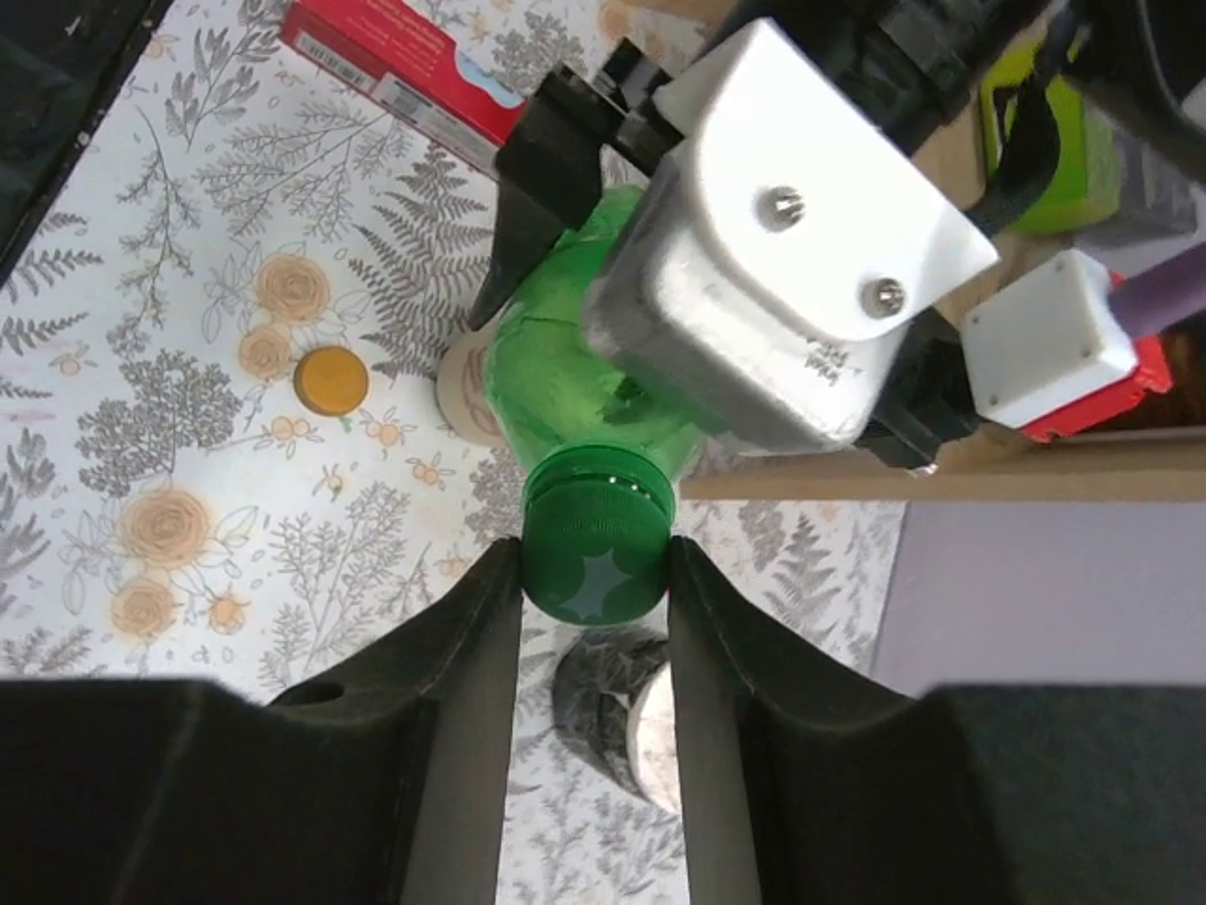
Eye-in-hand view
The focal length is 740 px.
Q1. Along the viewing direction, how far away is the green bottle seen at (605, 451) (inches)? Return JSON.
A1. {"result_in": 6.0}

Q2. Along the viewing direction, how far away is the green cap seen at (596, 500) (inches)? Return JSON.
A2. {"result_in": 5.6}

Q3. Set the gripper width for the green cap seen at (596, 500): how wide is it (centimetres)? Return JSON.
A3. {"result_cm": 2.8}

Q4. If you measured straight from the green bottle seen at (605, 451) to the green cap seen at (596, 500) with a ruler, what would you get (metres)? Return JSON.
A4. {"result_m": 0.014}

